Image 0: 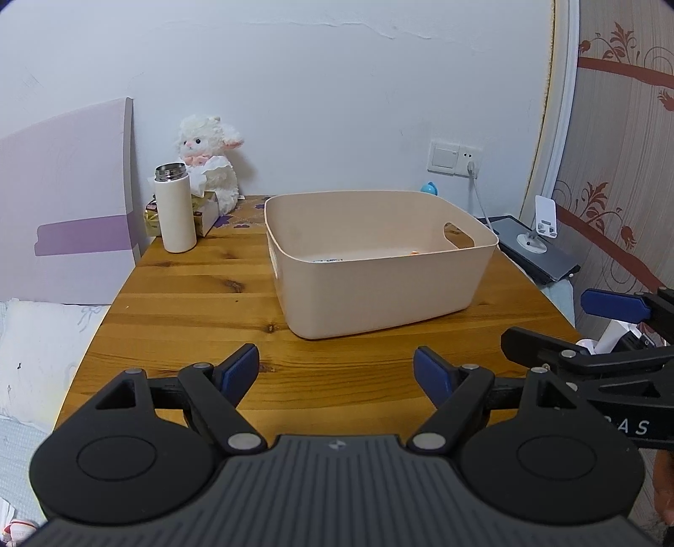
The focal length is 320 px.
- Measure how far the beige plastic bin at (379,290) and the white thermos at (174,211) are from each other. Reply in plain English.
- About 37.5 centimeters.
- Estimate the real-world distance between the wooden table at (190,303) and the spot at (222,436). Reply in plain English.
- Close to 39.8 centimeters.
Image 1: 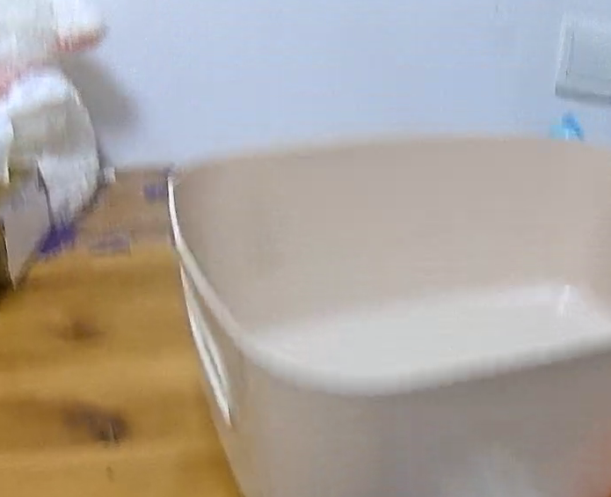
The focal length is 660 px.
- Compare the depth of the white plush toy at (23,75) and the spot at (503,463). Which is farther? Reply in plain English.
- The white plush toy at (23,75) is the farther one.
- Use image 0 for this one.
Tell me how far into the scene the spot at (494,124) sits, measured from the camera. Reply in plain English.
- I'd estimate 77.4 centimeters.
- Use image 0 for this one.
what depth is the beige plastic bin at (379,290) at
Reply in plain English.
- I'd estimate 34.1 centimeters.
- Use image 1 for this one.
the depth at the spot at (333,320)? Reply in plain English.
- 40.2 centimeters from the camera.
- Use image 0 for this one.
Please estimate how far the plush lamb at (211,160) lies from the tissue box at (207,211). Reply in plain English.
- Roughly 12.2 centimeters in a straight line.
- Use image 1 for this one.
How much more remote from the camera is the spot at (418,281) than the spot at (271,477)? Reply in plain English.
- By about 20.6 centimeters.
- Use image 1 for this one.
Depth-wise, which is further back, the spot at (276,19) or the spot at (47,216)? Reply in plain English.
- It's the spot at (276,19).
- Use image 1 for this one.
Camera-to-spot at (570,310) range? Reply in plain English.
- Somewhere near 43.1 centimeters.
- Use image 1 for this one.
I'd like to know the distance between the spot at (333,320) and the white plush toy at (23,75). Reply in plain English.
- Around 35.1 centimeters, point to point.
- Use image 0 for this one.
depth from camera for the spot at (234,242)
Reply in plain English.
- Maybe 57.2 centimeters.
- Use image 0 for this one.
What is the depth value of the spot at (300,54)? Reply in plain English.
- 60.8 centimeters, roughly.
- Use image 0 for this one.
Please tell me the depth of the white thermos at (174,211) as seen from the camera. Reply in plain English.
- Approximately 47.8 centimeters.
